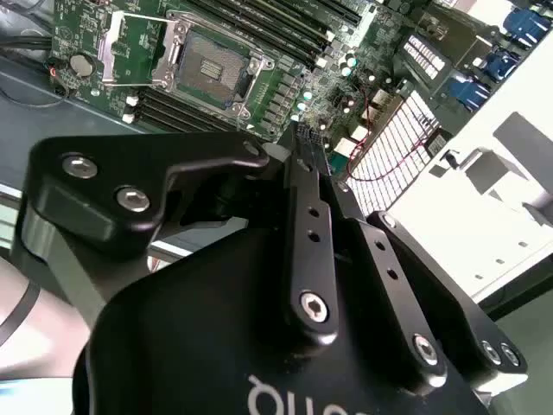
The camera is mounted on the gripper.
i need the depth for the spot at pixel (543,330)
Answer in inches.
65.5
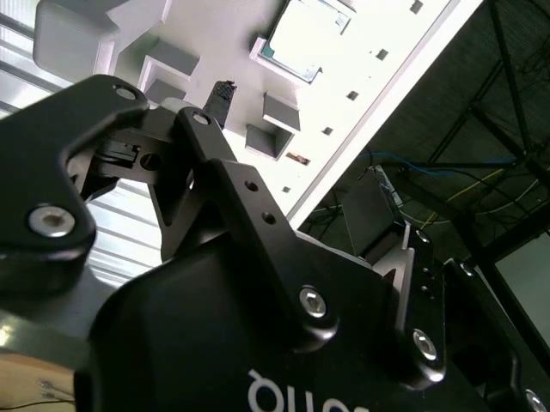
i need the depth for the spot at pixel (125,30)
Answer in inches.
6.3
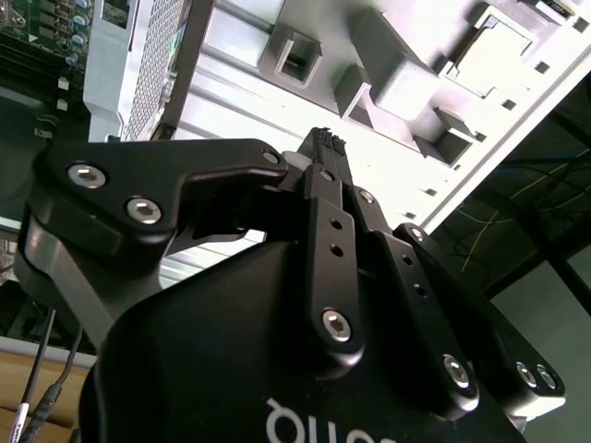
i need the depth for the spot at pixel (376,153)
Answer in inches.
15.5
